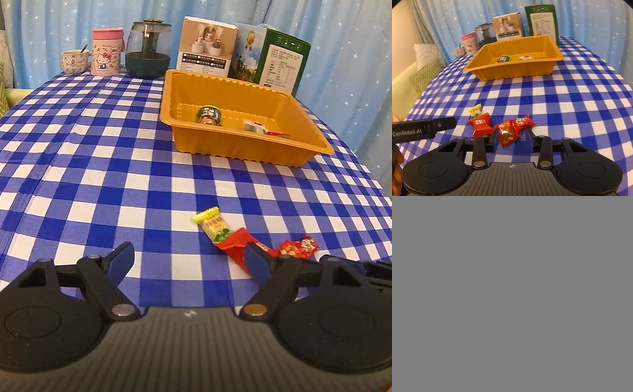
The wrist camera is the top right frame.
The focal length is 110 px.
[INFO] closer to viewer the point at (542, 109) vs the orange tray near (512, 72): the point at (542, 109)
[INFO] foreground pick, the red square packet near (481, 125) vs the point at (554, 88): the red square packet near (481, 125)
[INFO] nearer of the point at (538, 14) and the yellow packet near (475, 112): the yellow packet near (475, 112)
